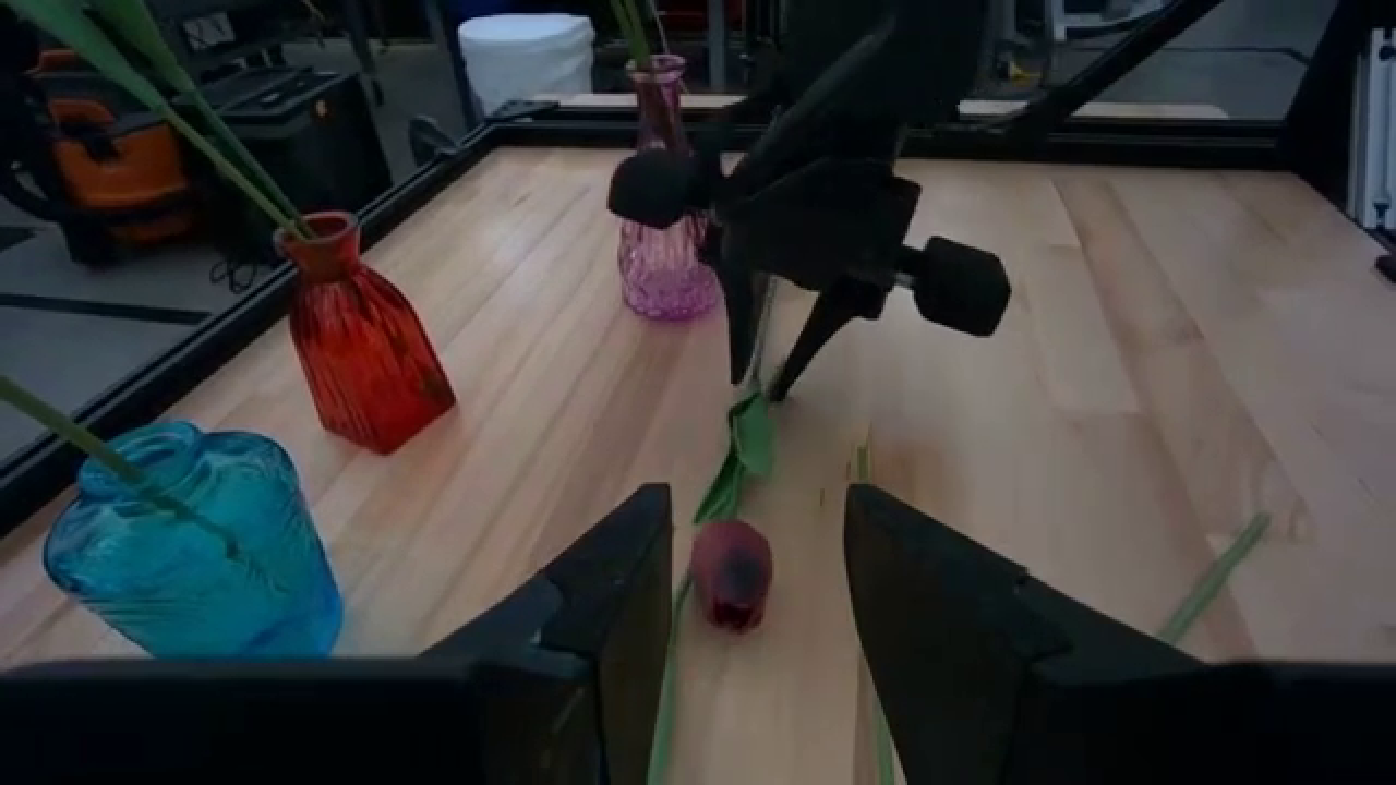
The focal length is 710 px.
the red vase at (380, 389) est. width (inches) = 2
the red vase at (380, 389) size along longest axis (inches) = 4
